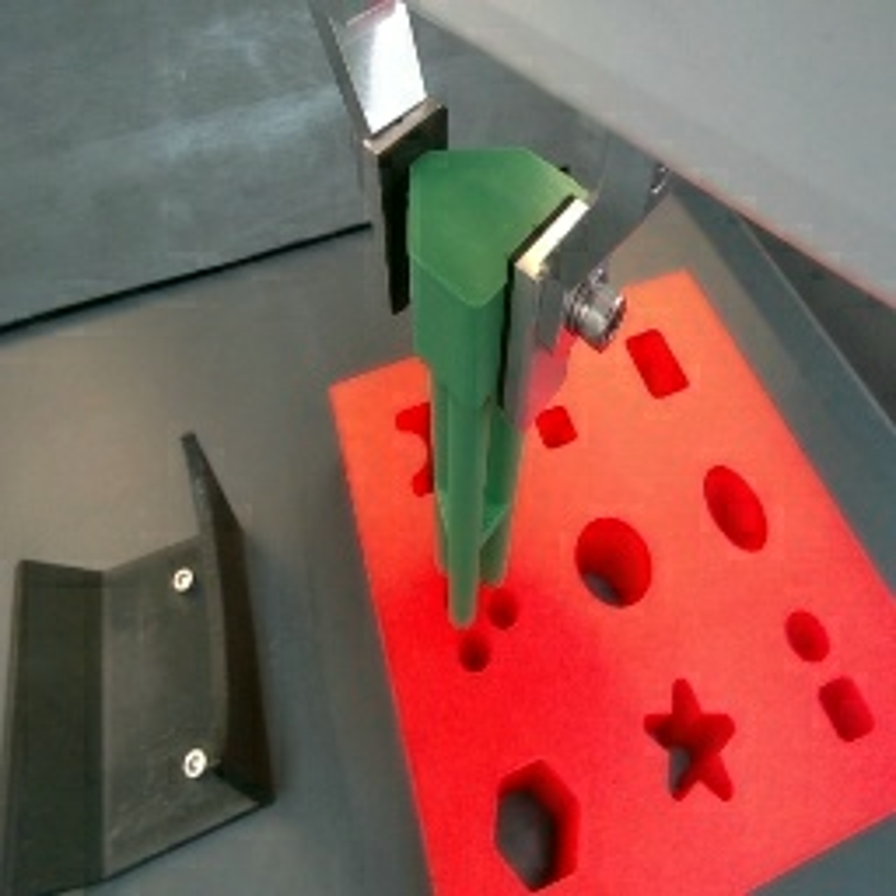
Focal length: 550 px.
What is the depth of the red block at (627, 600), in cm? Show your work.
Actual size: about 22.9 cm
Edges: (387, 652), (859, 550)
Size in the image = sqrt((859 - 387)^2 + (652 - 550)^2) = 483 px
Distance from the camera = focal length * actual size / size in the image = 550 * 22.9 / 483 = 26.1 cm
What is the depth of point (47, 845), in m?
0.233
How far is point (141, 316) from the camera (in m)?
0.397
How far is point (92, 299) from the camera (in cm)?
39.9
